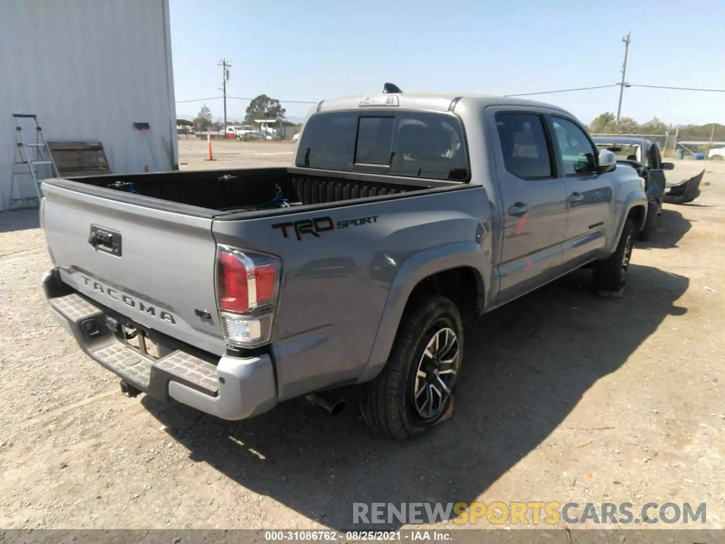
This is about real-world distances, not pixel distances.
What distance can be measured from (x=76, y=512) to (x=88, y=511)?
5 cm

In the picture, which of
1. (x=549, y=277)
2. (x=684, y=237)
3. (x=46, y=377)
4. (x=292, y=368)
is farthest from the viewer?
(x=684, y=237)

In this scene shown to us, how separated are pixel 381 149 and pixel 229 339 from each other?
92.3 inches

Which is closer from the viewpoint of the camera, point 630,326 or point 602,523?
point 602,523

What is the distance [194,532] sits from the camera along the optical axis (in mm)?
2422

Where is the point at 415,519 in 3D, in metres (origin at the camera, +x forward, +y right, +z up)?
(2.55, 0.26, -1.22)

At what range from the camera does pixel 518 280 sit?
3.88 meters

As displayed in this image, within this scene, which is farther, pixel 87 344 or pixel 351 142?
pixel 351 142

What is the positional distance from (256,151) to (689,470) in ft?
106

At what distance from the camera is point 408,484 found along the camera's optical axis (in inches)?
109

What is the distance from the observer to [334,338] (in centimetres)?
246

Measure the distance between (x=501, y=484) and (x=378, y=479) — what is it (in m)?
0.66

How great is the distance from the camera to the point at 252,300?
213 centimetres

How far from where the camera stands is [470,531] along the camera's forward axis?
2.48 metres

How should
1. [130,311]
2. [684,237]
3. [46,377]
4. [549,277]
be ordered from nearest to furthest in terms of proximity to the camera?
[130,311] < [46,377] < [549,277] < [684,237]

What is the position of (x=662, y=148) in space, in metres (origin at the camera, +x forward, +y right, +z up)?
(33.66, 19.45, 8.00)

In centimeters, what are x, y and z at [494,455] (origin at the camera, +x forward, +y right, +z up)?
(304, 77, -108)

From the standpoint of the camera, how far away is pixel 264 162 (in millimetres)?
22906

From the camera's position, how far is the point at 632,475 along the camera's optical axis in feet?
9.51

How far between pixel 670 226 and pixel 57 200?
34.9ft

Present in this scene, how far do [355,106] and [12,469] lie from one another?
11.0 feet

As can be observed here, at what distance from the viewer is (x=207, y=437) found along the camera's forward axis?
3.14 meters

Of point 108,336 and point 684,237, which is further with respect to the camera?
point 684,237
